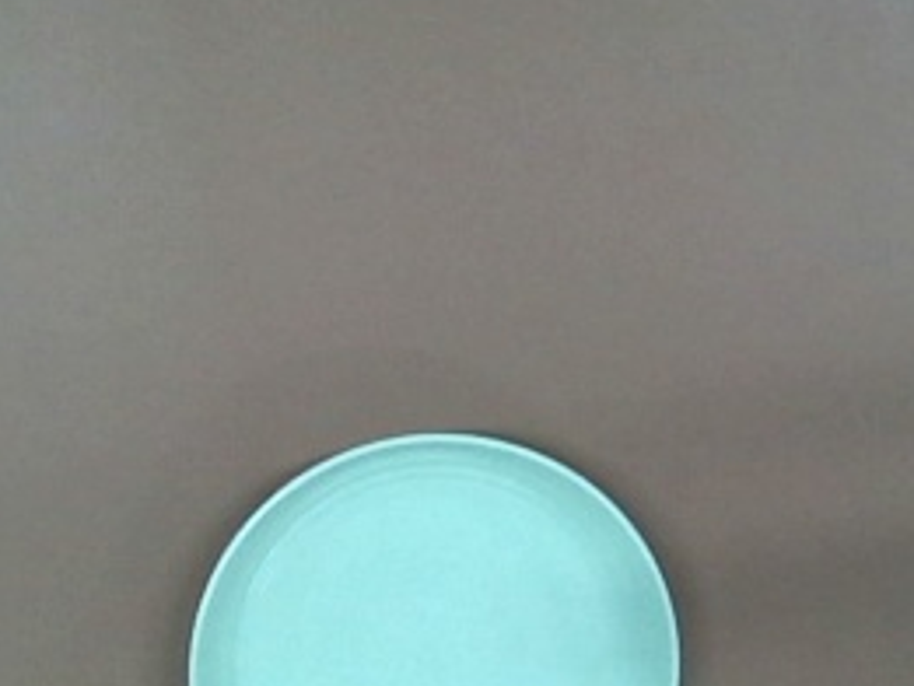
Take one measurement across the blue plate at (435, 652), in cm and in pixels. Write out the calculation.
Physical size ≈ 19.8 cm
Opposite edges: (190, 670), (677, 670)
Size in pixels = 677 − 190 = 487 px
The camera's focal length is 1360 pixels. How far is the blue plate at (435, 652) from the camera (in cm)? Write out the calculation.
Depth = focal length × physical size ÷ size in pixels = 1360 × 19.8 ÷ 487 = 55.3 cm
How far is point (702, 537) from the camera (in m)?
0.577
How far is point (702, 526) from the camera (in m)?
0.576
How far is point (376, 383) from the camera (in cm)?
55.4
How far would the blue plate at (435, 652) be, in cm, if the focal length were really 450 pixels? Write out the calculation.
Depth = focal length × physical size ÷ size in pixels = 450 × 19.8 ÷ 487 = 18.3 cm
